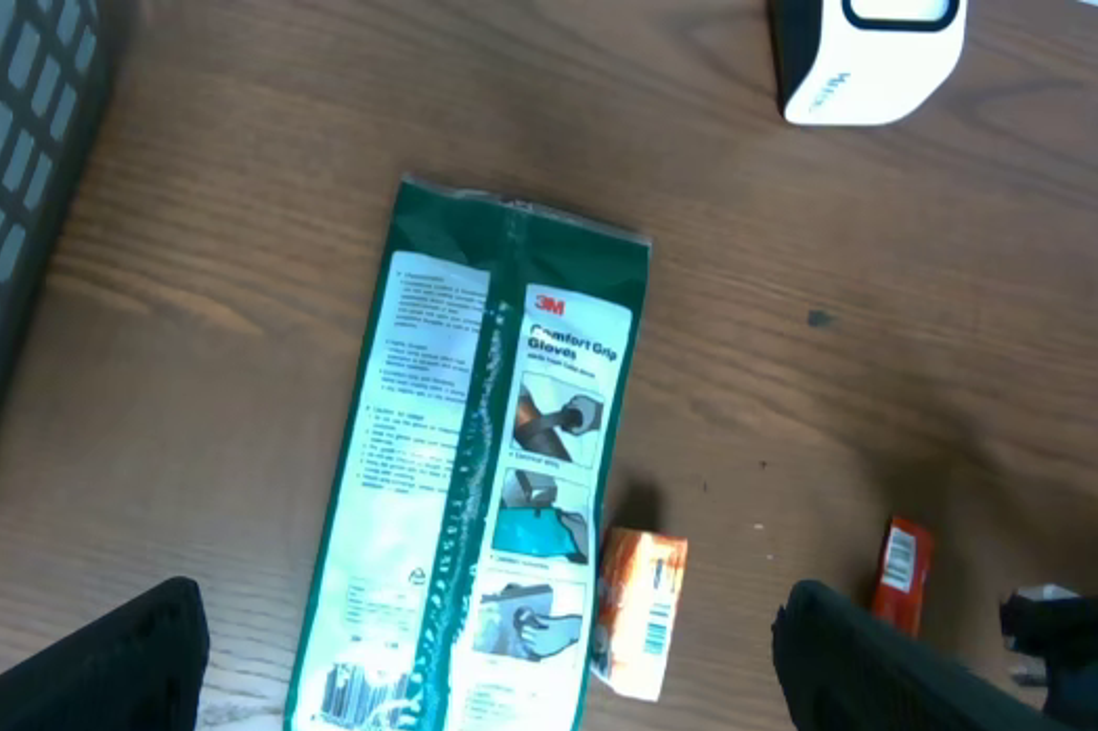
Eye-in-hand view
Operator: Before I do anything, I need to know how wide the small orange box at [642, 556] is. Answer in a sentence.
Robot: I'd put it at 1.4 inches.
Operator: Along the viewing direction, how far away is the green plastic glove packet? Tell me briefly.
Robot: Approximately 12.2 inches.
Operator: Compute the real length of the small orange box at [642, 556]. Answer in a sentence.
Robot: I'd say 2.9 inches.
